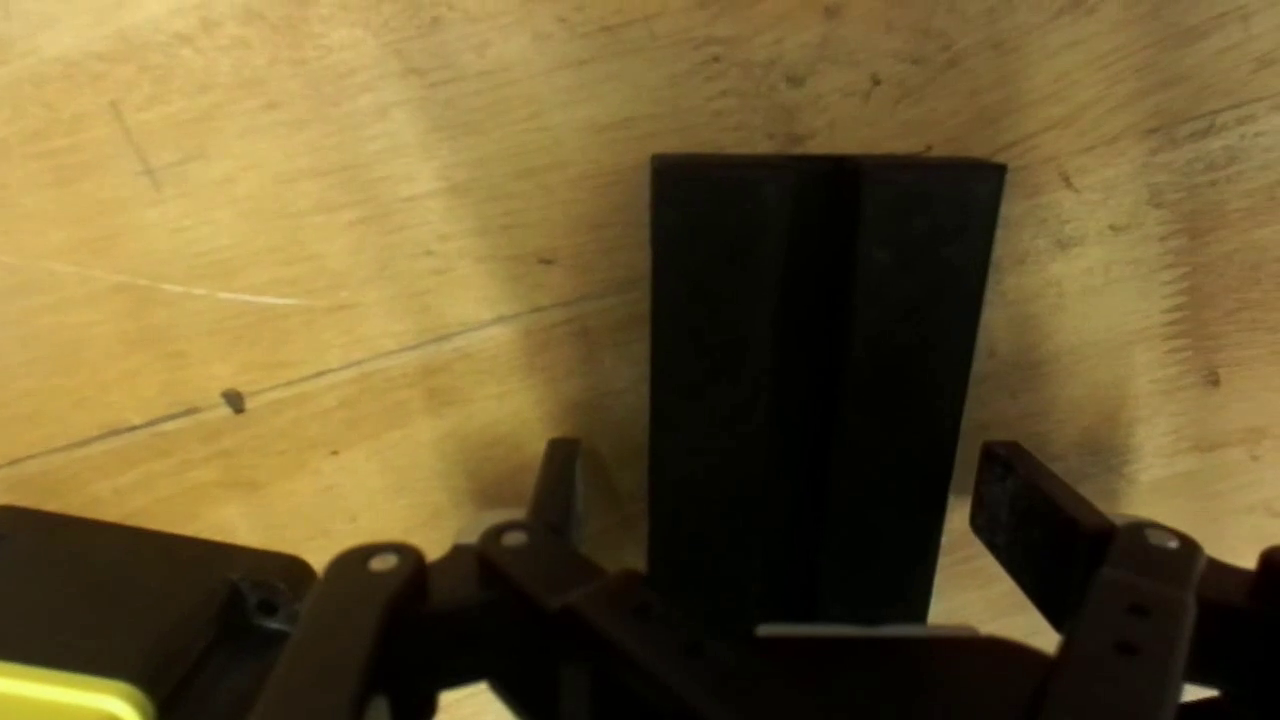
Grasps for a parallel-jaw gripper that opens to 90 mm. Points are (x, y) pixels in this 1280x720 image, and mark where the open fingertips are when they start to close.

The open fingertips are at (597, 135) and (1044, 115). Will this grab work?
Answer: No

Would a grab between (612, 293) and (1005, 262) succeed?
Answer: Yes

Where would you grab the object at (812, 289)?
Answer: [[601, 392], [993, 395]]

